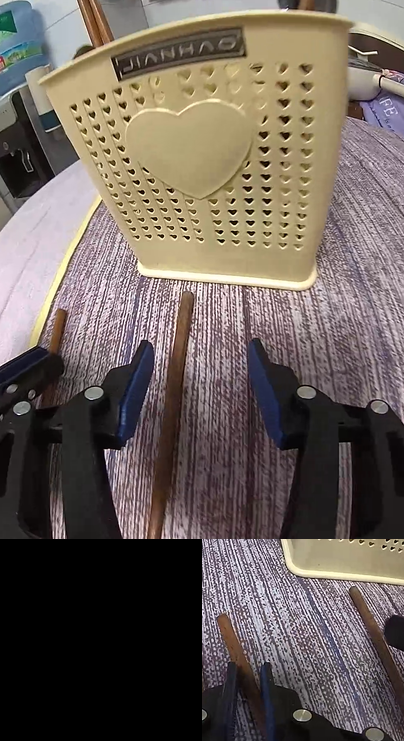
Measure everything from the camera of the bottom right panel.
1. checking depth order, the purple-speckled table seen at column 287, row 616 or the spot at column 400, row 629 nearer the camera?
Looking at the purple-speckled table seen at column 287, row 616 and the spot at column 400, row 629, the camera sits closer to the spot at column 400, row 629.
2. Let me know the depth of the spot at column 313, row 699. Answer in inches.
The spot at column 313, row 699 sits 5.2 in from the camera.
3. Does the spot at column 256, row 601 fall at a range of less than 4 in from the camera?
nope
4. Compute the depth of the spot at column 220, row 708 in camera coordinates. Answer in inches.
The spot at column 220, row 708 has a depth from the camera of 3.5 in.
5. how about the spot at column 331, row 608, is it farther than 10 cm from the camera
yep
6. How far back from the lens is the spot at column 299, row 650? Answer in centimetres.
From where the picture was taken, the spot at column 299, row 650 is about 14.8 cm away.
